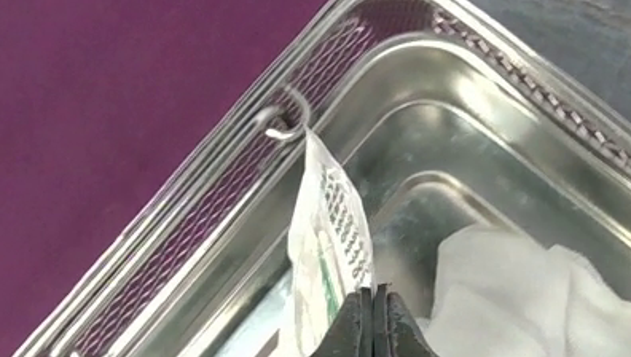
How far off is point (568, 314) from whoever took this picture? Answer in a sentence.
Point (568, 314) sits about 24.3 centimeters away.

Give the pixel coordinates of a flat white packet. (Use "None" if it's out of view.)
(332, 225)

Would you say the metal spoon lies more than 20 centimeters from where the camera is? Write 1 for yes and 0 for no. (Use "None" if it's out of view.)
None

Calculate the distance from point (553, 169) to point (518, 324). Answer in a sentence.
They're about 6.0 centimeters apart.

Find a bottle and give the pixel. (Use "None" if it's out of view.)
None

